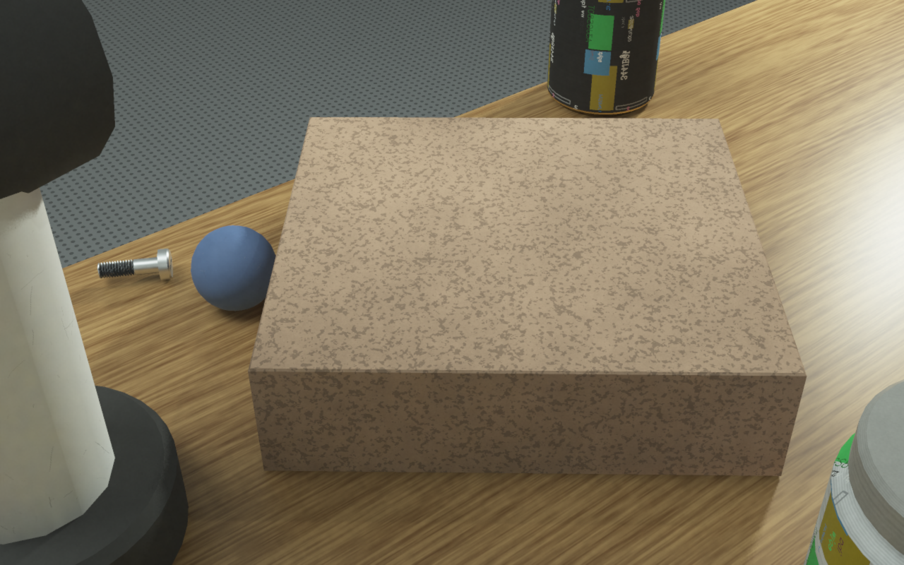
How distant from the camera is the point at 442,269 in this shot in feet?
1.498

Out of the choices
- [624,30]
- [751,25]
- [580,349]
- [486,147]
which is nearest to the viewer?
[580,349]

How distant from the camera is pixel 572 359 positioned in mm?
412

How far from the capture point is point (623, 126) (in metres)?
0.548

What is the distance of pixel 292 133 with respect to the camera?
90.27 inches

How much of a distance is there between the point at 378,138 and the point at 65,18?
0.253m

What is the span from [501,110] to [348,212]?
21.2 cm

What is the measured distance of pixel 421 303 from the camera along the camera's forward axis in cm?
43.9

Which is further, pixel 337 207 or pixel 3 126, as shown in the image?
pixel 337 207

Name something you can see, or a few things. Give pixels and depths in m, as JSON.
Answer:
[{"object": "box", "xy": [522, 304], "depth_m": 0.438}]

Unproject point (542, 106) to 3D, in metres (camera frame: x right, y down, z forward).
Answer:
(0.055, -0.108, 0.678)

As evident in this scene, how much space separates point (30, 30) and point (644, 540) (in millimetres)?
274

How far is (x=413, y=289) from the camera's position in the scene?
1.463 feet

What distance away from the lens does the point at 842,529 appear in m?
0.294

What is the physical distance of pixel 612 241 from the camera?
0.471 meters

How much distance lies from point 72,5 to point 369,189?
0.715 ft

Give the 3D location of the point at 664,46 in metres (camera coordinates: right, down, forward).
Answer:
(0.142, -0.158, 0.741)

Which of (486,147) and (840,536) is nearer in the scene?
(840,536)
